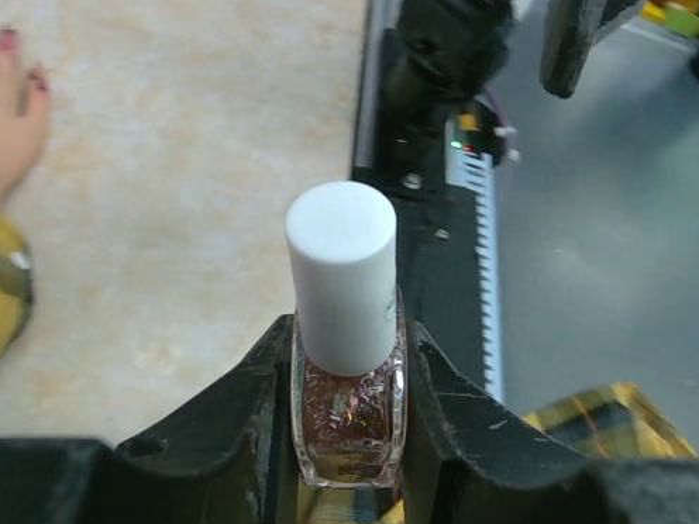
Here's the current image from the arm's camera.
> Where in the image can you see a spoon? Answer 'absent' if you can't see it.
absent
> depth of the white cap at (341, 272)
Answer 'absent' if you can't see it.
About 8.1 cm
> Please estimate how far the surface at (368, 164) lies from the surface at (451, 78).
About 10.5 cm
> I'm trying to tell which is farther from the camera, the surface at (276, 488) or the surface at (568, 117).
The surface at (568, 117)
